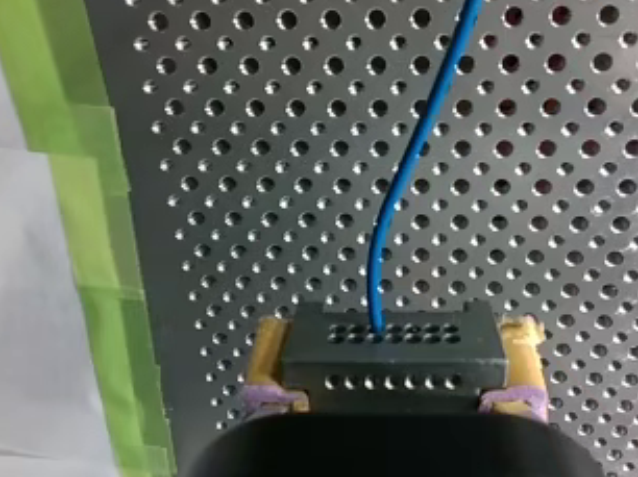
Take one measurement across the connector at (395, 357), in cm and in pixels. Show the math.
Actual size ≈ 4.0 cm
Endpoints: (280, 357), (505, 357)
Apparent size = 505 − 280 = 225 px
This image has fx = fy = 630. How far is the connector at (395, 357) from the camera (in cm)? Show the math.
Distance from the camera = focal length × actual size / apparent size = 630 × 4.0 / 225 = 11.2 cm
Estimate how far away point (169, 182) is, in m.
0.327
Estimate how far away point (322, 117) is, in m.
0.303
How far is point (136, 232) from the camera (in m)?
0.344
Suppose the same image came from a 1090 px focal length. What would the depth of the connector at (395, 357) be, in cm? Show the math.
Distance from the camera = focal length × actual size / apparent size = 1090 × 4.0 / 225 = 19.4 cm
